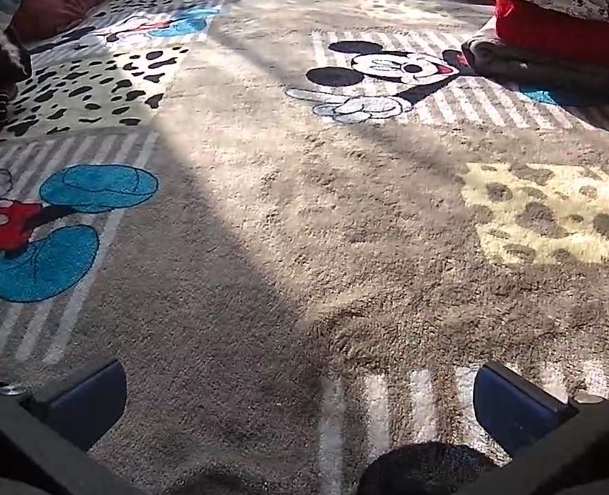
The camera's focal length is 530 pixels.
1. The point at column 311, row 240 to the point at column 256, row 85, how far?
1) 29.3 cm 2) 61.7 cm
1
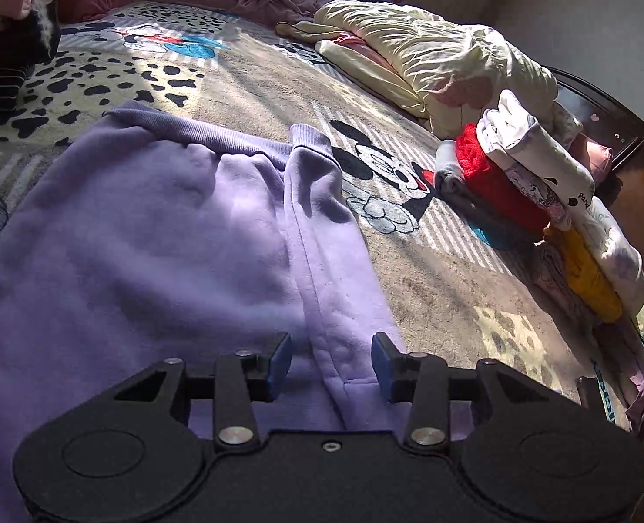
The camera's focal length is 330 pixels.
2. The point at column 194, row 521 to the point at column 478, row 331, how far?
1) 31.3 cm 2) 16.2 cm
1
